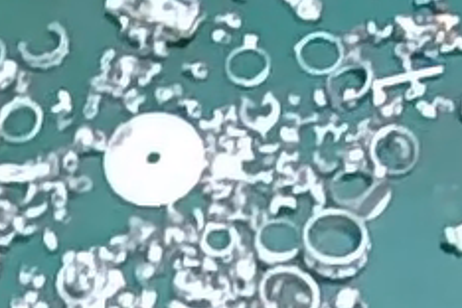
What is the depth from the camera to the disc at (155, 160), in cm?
53.9
